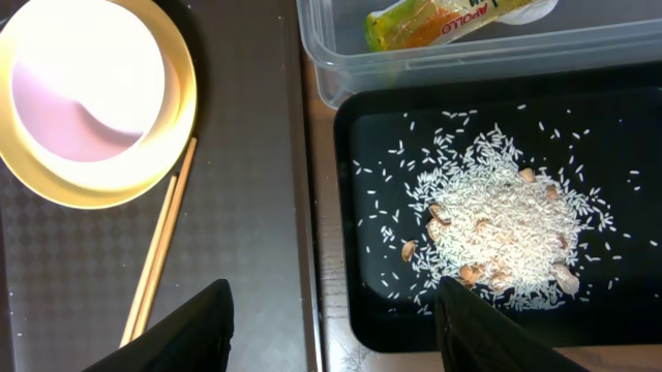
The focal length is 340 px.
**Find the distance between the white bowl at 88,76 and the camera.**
I'd estimate 28.2cm.

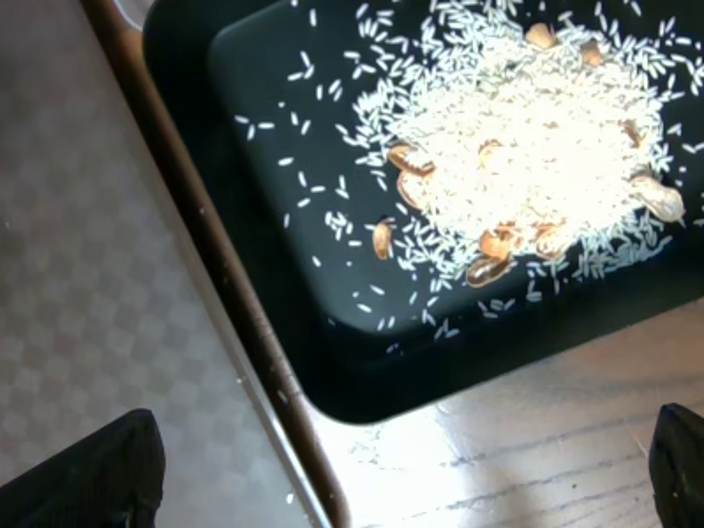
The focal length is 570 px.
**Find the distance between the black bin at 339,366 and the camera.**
I'd estimate 27.1cm.

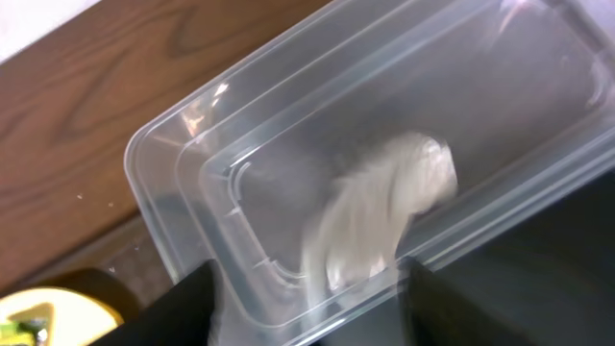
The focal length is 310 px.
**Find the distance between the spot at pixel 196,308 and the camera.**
I'd estimate 8.2cm.

